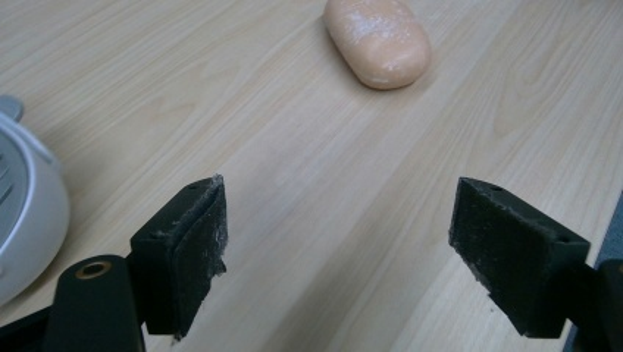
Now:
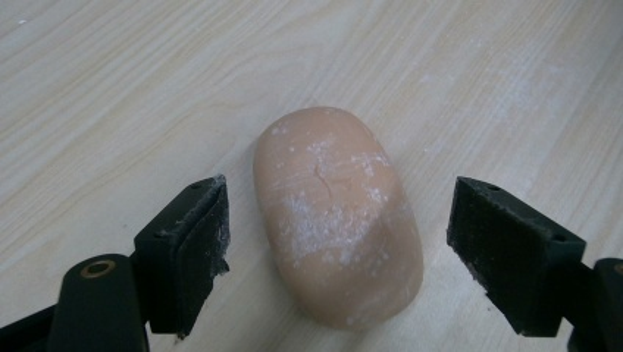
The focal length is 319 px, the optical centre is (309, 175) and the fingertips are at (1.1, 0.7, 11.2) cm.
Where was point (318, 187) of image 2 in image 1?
[366, 8]
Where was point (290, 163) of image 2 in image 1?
[348, 1]
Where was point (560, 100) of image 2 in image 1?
out of view
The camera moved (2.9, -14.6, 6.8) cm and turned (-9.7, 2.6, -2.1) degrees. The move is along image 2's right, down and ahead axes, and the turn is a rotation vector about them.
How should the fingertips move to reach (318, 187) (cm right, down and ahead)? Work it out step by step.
Match in image 1: (366, 8)
Lens distortion: small
With the camera's turn undone = (366, 8) rotated by (9.7, -2.6, 2.1) degrees = (364, -64)
Shift in y = -64 - 187 = -251 px
Pixels from centre = -64 - 175 = -239 px
Depth = (focal length × move down - pixels from centre × move ahead) / shift = (319 × (-14.6) - (-239) × 6.8) / (-251) = (-4657.4 - (-1625.2)) / (-251) = -3032.2 / (-251) = 12.1 cm
Right of the camera = (x - centre x) × depth / focal length = (318 - 309) × 12.1 / 319 = 0.3 cm
Down from the camera = (y - centre y) × depth / focal length = (187 - 175) × 12.1 / 319 = 0.5 cm
From the fingertips = (right, down, depth) - fingertips = (0.3, 0.5, 12.1) - (1.1, 0.7, 11.2) = (-0.8, -0.2, 0.9) cm
Between the fingers? maybe
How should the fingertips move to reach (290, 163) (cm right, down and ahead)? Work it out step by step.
Match in image 1: (348, 1)
Lens distortion: small
With the camera's turn undone = (348, 1) rotated by (9.7, -2.6, 2.1) degrees = (345, -74)
Shift in y = -74 - 163 = -237 px
Pixels from centre = -74 - 175 = -249 px
Depth = (focal length × move down - pixels from centre × move ahead) / shift = (319 × (-14.6) - (-249) × 6.8) / (-237) = (-4657.4 - (-1693.2)) / (-237) = -2964.2 / (-237) = 12.5 cm
Right of the camera = (x - centre x) × depth / focal length = (290 - 309) × 12.5 / 319 = -0.7 cm
Down from the camera = (y - centre y) × depth / focal length = (163 - 175) × 12.5 / 319 = -0.5 cm
From the fingertips = (right, down, depth) - fingertips = (-0.7, -0.5, 12.5) - (1.1, 0.7, 11.2) = (-1.8, -1.2, 1.3) cm
Between the fingers? no
